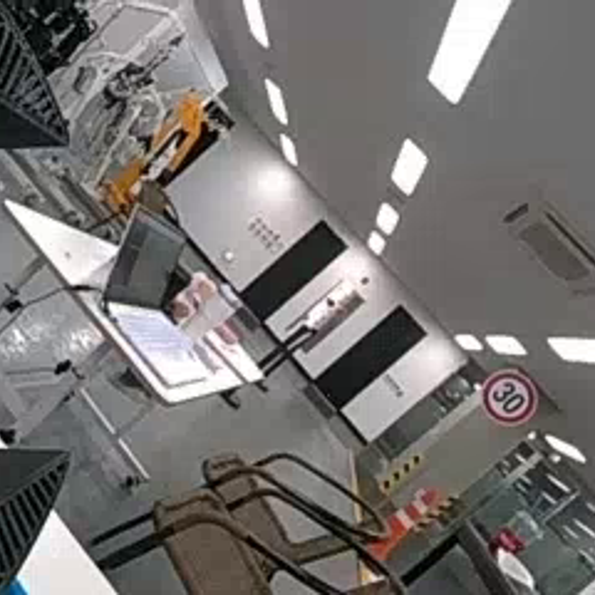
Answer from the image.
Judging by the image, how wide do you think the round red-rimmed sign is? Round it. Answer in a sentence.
The real-world width of the round red-rimmed sign is close to 49 cm.
